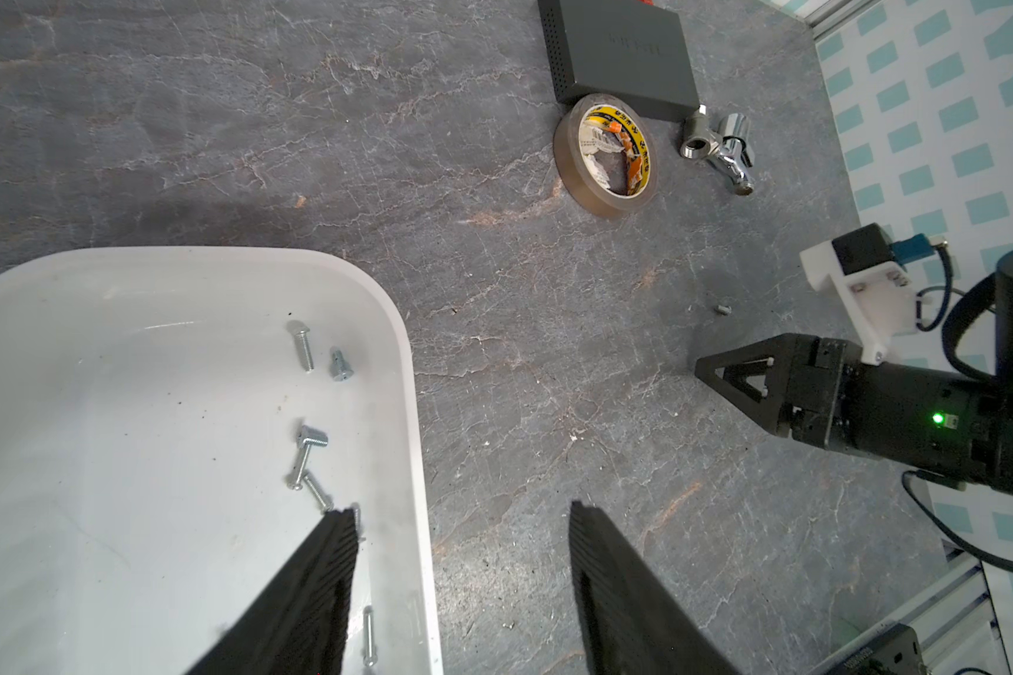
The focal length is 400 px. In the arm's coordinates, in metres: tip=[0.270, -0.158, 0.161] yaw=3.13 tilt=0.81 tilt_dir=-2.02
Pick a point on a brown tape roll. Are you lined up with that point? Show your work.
Brown tape roll: pixel (599, 106)
Spot straight below the gripper: (355, 469)
Offset right in the image: about 0.185 m
Offset up in the image: about 0.265 m
Image right, in the arm's axes = (cos(yaw), sin(yaw)) = (cos(3.13), sin(3.13)) = (-1.000, 0.012)
Image up, in the arm's axes = (-sin(yaw), cos(yaw)) = (-0.012, -1.000)
Move = offset right * image right + offset up * image up = 0.185 * (-1.000, 0.012) + 0.265 * (-0.012, -1.000) = (-0.188, -0.263) m
Target = tip + move = (0.270, -0.158) + (-0.188, -0.263) = (0.082, -0.421) m
Distance to move = sqrt((-0.188)^2 + (-0.263)^2) = 0.323 m
Lined up (within 0.02 m)? 0.323 >= 0.02, so no
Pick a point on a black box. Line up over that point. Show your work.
Black box: pixel (614, 40)
Spot straight below the gripper: (355, 469)
Offset right in the image: about 0.202 m
Offset up in the image: about 0.330 m
Image right, in the arm's axes = (cos(yaw), sin(yaw)) = (cos(3.13), sin(3.13)) = (-1.000, 0.012)
Image up, in the arm's axes = (-sin(yaw), cos(yaw)) = (-0.012, -1.000)
Move = offset right * image right + offset up * image up = 0.202 * (-1.000, 0.012) + 0.330 * (-0.012, -1.000) = (-0.206, -0.328) m
Target = tip + move = (0.270, -0.158) + (-0.206, -0.328) = (0.064, -0.486) m
Distance to move = sqrt((-0.206)^2 + (-0.328)^2) = 0.387 m
Lined up already (within 0.02 m)? 0.387 >= 0.02, so no
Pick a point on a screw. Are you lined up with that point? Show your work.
Screw: pixel (304, 342)
Spot straight below the gripper: (355, 469)
Offset right in the image: about -0.032 m
Offset up in the image: about 0.066 m
Image right, in the arm's axes = (cos(yaw), sin(yaw)) = (cos(3.13), sin(3.13)) = (-1.000, 0.012)
Image up, in the arm's axes = (-sin(yaw), cos(yaw)) = (-0.012, -1.000)
Move = offset right * image right + offset up * image up = -0.032 * (-1.000, 0.012) + 0.066 * (-0.012, -1.000) = (0.031, -0.066) m
Target = tip + move = (0.270, -0.158) + (0.031, -0.066) = (0.301, -0.224) m
Distance to move = sqrt(0.031^2 + (-0.066)^2) = 0.073 m
Lined up (within 0.02 m)? 0.073 >= 0.02, so no
